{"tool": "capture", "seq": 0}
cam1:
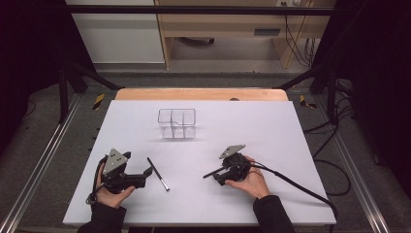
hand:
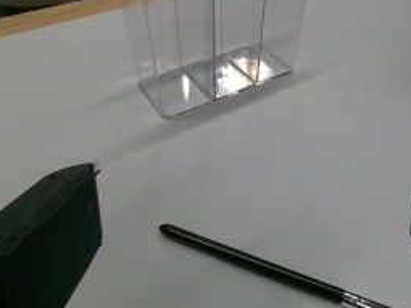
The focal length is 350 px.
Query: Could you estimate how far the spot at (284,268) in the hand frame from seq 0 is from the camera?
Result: 18.0 cm
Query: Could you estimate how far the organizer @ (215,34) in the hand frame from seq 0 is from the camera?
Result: 23.7 cm
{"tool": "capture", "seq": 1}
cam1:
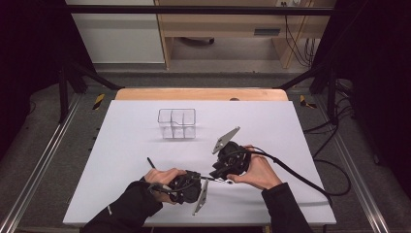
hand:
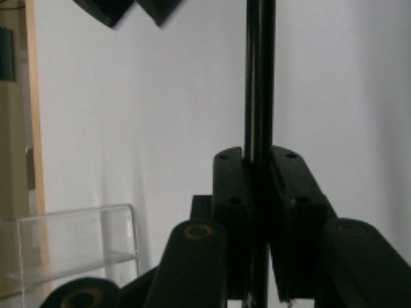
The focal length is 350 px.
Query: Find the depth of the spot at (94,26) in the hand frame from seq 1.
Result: 33.2 cm
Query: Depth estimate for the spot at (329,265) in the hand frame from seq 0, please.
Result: 18.4 cm
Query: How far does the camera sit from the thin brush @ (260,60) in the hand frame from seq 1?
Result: 8.0 cm
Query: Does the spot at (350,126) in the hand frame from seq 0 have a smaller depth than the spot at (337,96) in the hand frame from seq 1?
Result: No
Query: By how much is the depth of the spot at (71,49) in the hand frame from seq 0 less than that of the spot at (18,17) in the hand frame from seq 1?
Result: 113.1 cm
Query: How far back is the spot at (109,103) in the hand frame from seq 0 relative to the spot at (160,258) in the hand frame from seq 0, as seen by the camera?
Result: 9.3 cm
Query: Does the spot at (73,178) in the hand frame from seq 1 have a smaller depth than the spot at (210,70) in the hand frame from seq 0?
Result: No
